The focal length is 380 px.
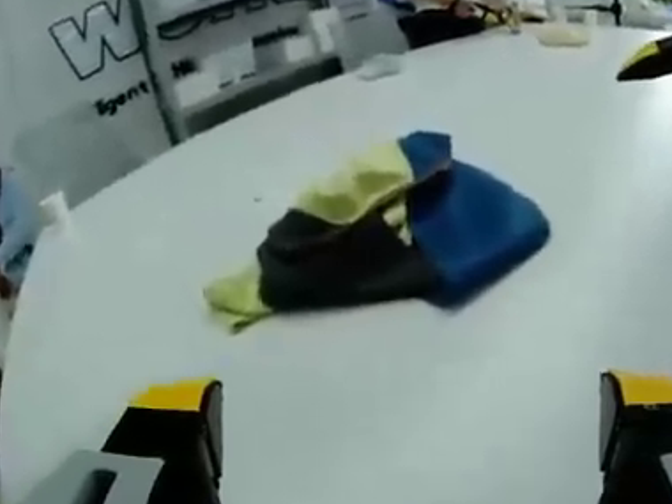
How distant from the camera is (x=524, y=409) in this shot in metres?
0.189

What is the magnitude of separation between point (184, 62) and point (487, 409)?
274.5cm

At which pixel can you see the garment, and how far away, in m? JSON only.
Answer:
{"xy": [389, 232], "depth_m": 0.312}

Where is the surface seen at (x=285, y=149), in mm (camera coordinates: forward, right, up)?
(655, -94, 180)

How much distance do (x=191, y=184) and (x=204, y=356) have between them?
431 mm

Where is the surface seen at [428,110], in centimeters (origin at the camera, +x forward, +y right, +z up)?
(63.7, 16.5, 25.8)

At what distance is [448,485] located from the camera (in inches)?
6.72

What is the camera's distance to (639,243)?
247 mm

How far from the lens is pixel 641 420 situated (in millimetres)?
61

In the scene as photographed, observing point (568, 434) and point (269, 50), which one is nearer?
point (568, 434)

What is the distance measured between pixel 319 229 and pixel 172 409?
0.244 meters

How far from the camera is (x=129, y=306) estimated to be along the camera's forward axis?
0.391 m

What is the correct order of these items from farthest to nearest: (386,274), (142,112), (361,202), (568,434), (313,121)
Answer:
1. (142,112)
2. (313,121)
3. (361,202)
4. (386,274)
5. (568,434)

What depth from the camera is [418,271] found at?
0.965ft

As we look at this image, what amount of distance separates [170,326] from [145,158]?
2402 mm

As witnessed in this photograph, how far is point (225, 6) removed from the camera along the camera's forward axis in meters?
2.237

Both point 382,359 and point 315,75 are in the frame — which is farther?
point 315,75

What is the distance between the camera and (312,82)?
8.732ft
